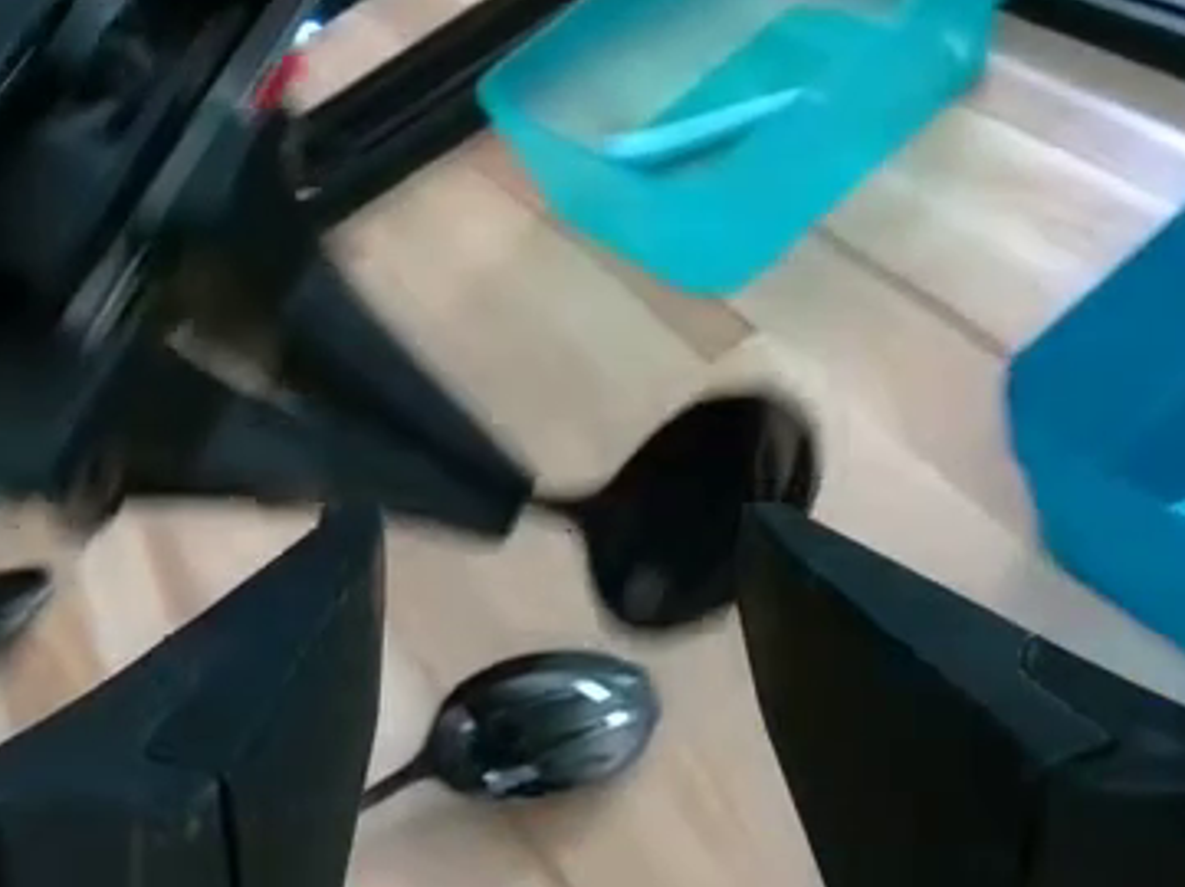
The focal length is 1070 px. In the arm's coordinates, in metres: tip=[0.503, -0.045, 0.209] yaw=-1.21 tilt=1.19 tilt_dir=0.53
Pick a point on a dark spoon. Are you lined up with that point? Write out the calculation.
Dark spoon: at (730, 454)
Spot straight below the gripper: below the picture
Offset right in the picture ≈ 0.012 m
Offset up in the picture ≈ 0.036 m
Picture right, in the arm's axes = (cos(yaw), sin(yaw)) = (cos(-1.21), sin(-1.21)) = (0.353, -0.936)
Picture up, in the arm's axes = (-sin(yaw), cos(yaw)) = (0.936, 0.353)
Move = offset right × picture right + offset up × picture up = 0.012 × (0.353, -0.936) + 0.036 × (0.936, 0.353) = (0.038, 0.001) m
New position = tip + move = (0.503, -0.045) + (0.038, 0.001) = (0.541, -0.044) m
Length of the move = √(0.038² + 0.001²) = 0.038 m
Lined up (within 0.02 m)? 0.038 ≥ 0.02, so no
